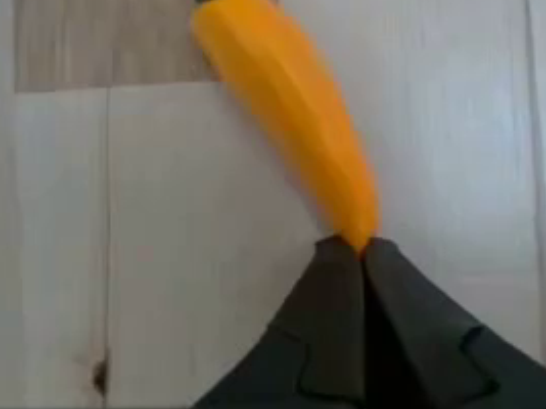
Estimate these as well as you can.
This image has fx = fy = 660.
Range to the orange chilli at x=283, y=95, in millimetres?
103mm
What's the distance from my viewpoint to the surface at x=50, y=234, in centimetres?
11.4cm
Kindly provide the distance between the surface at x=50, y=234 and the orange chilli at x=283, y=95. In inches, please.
1.8in
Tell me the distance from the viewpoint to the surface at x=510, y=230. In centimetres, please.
11.3cm
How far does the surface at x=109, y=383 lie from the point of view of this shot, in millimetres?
114mm
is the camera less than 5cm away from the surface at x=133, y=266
no
